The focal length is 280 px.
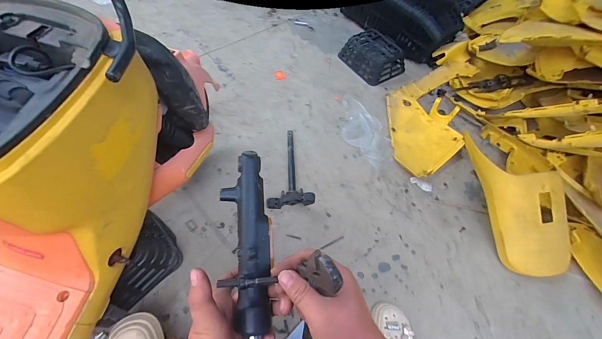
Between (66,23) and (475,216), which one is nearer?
(66,23)

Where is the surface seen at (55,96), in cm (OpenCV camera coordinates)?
(-34.1, -10.1, 39.0)

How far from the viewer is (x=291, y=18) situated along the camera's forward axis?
180.3 centimetres

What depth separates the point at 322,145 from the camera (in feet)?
3.96

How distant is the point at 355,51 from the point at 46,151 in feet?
4.63

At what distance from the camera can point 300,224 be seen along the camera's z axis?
1.00 m

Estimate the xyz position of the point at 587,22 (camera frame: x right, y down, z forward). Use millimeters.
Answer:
(1200, -616, 1173)

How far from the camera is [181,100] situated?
641 millimetres

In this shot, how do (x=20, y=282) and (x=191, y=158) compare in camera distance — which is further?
(x=191, y=158)

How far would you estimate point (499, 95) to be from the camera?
137.4cm

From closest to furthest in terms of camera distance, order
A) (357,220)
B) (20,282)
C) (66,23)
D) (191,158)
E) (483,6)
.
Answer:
(66,23) < (20,282) < (191,158) < (357,220) < (483,6)

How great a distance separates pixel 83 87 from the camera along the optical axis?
412 mm

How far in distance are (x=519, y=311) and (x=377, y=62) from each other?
3.825 ft

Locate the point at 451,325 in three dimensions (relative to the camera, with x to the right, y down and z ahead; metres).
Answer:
(0.459, 0.476, 0.852)

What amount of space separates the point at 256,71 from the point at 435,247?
1.16 m

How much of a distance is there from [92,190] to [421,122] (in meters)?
1.25

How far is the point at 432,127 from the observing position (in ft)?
4.15

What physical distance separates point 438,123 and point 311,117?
574 mm

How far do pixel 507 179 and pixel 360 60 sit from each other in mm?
893

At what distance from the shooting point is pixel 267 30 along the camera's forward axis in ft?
5.54

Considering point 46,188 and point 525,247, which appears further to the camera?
point 525,247

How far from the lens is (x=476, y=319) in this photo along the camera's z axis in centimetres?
86.8

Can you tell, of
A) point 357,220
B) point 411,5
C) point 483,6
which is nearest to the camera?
point 357,220
